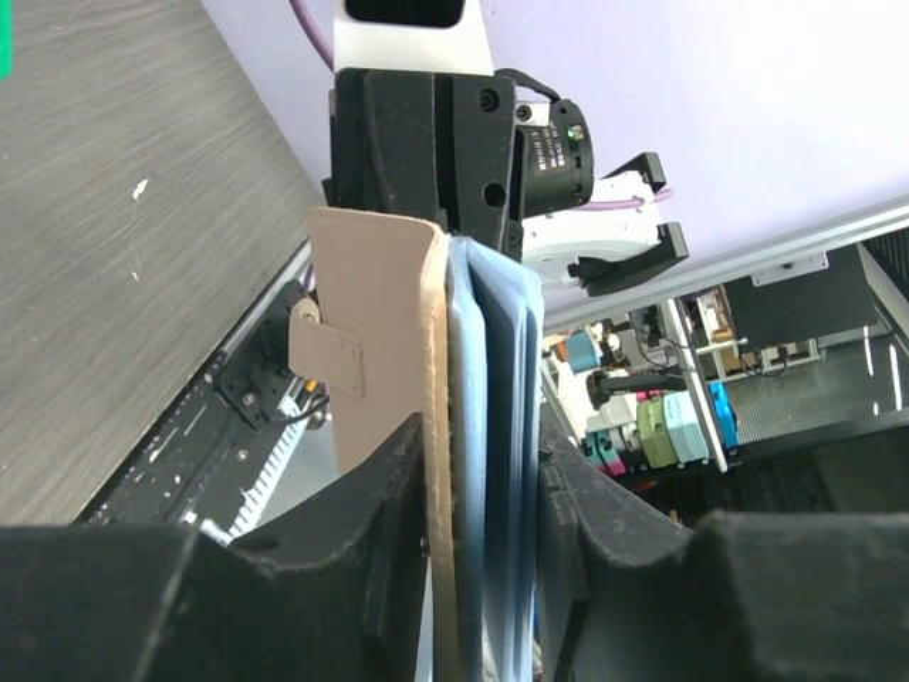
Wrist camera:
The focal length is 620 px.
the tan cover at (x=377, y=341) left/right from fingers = Left: 28 mm.
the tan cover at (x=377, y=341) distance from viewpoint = 170 mm.
